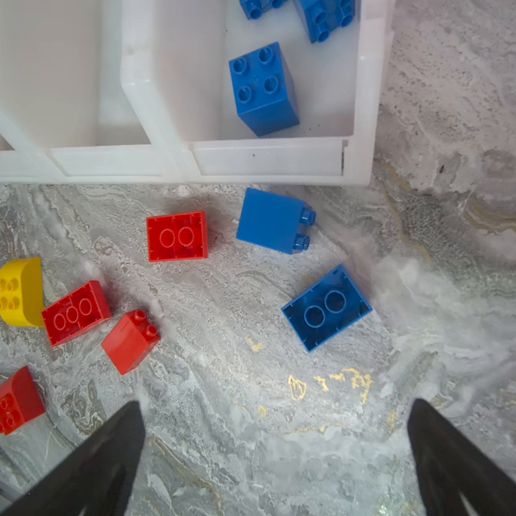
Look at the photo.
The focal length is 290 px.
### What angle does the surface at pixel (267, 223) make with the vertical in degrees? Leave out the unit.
89

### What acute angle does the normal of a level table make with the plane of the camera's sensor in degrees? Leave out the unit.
70

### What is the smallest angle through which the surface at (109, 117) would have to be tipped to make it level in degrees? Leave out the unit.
1

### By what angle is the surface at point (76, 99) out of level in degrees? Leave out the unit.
83

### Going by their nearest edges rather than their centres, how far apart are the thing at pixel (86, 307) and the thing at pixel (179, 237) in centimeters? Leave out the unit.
5.5

